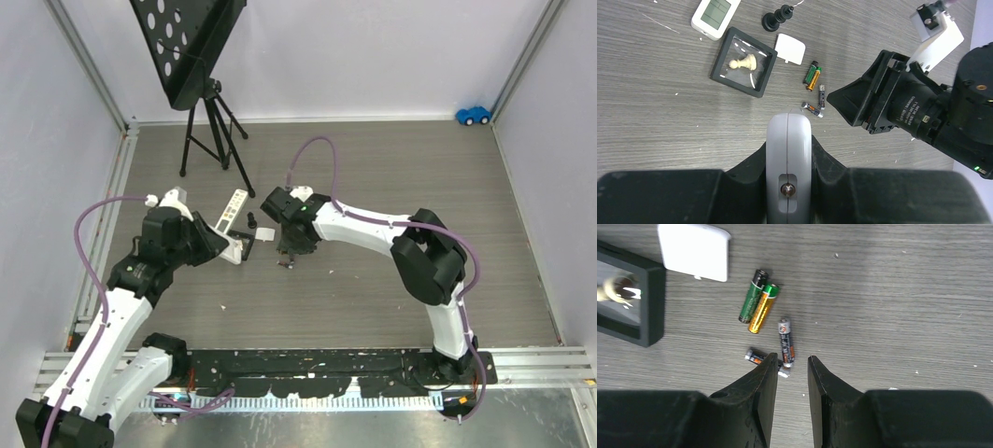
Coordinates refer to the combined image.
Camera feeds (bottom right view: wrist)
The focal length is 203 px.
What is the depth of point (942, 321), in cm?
15.3
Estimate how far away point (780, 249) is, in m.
0.142
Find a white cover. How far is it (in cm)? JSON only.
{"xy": [694, 249], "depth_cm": 14.4}
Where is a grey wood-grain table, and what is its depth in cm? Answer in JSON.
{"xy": [900, 294], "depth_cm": 14.7}
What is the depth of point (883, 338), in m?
0.164
